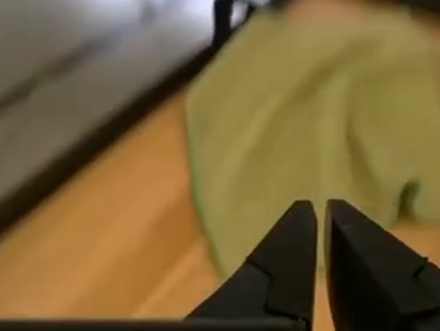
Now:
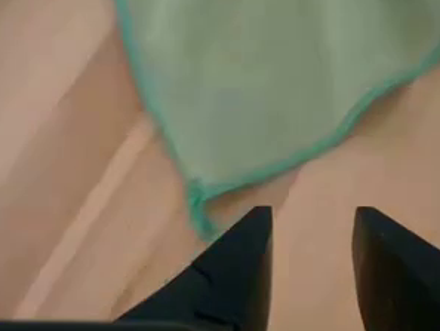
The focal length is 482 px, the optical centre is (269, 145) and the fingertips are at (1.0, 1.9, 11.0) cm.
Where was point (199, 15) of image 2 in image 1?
[243, 183]
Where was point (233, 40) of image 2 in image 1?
[263, 199]
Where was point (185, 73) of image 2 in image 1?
[231, 216]
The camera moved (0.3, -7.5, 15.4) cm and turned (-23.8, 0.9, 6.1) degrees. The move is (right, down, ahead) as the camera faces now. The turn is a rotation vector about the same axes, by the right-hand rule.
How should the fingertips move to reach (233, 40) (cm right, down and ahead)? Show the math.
Same point in image 1: (263, 199)
Lens distortion: small
With the camera's turn undone = (263, 199) rotated by (23.8, -0.9, -6.1) degrees = (250, -5)
Parallax in y = -5 − 40 = -45 px
Pixels from centre = -5 − 145 = -150 px
Depth = (focal length × move down − pixels from centre × move ahead) / parallax = (482 × (-7.5) − (-150) × 15.4) / (-45) = (-3615 − (-2310)) / (-45) = -1305 / (-45) = 29.0 cm
Right of the camera = (x − centre x) × depth / focal length = (233 − 269) × 29.0 / 482 = -2.2 cm
Down from the camera = (y − centre y) × depth / focal length = (40 − 145) × 29.0 / 482 = -6.3 cm
From the fingertips = (right, down, depth) − fingertips = (-2.2, -6.3, 29.0) − (1.0, 1.9, 11.0) = (-3.2, -8.2, 18.0) cm
Between the fingers? no
